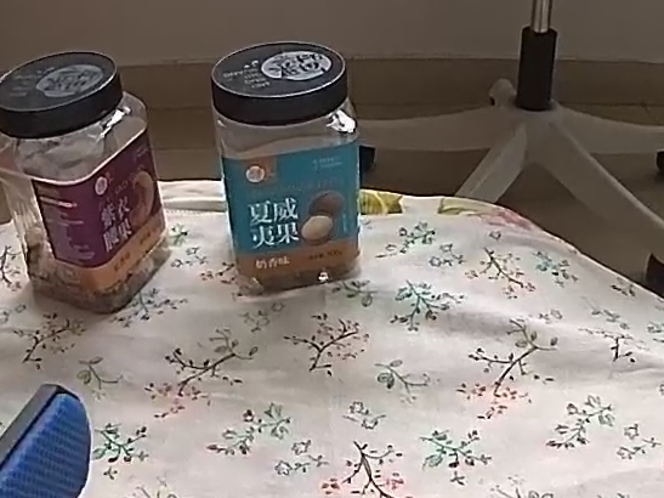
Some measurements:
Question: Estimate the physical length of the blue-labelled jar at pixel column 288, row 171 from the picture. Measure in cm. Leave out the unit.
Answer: 17.5

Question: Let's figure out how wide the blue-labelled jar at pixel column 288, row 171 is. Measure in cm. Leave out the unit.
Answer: 9.2

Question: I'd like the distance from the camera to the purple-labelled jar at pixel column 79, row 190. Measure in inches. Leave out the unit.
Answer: 18.1

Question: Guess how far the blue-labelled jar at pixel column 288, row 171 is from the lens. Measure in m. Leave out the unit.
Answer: 0.491

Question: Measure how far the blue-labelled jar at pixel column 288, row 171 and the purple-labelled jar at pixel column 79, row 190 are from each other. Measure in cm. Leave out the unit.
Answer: 14.0

